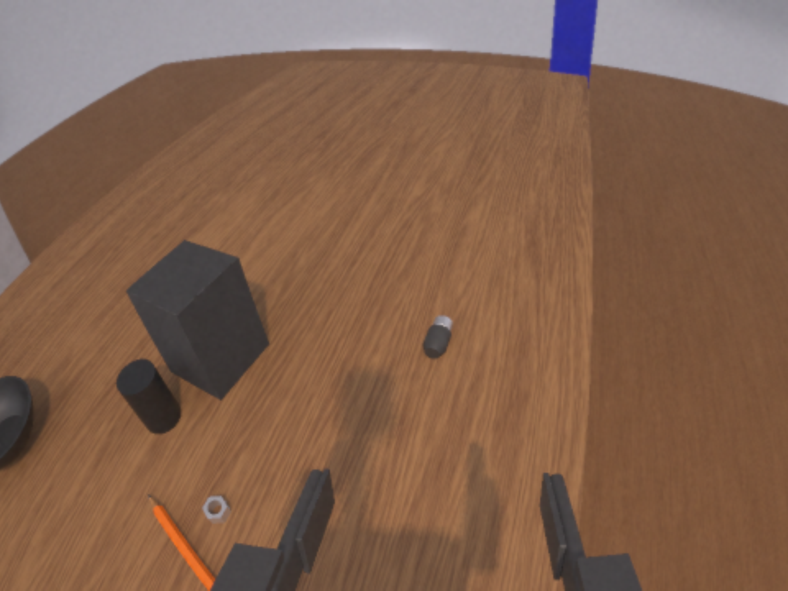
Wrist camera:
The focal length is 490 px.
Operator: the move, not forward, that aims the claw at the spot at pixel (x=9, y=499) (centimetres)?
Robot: 35.6 cm left, then 11.3 cm down
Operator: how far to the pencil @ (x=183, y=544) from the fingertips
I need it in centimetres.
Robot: 20.5 cm
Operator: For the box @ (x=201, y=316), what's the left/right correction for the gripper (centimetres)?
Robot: 17.1 cm left
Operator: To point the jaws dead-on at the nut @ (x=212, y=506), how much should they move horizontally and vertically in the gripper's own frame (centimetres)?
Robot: 15.7 cm left, then 9.6 cm down
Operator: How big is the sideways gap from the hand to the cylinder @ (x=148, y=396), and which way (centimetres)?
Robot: 21.3 cm left
